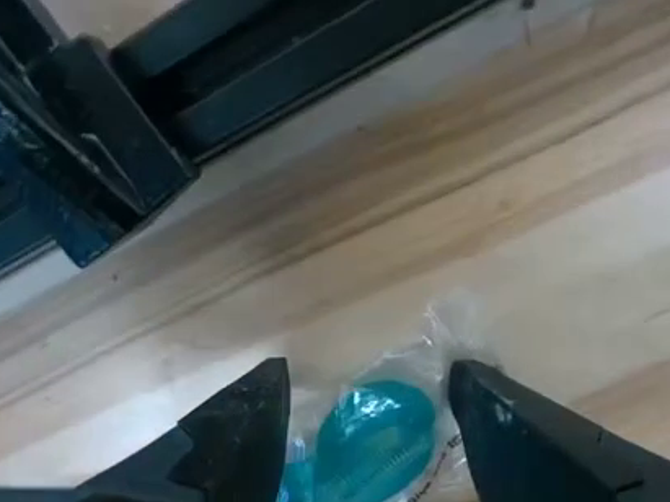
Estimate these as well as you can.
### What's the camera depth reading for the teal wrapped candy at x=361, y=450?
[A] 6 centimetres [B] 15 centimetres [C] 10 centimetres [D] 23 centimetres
C

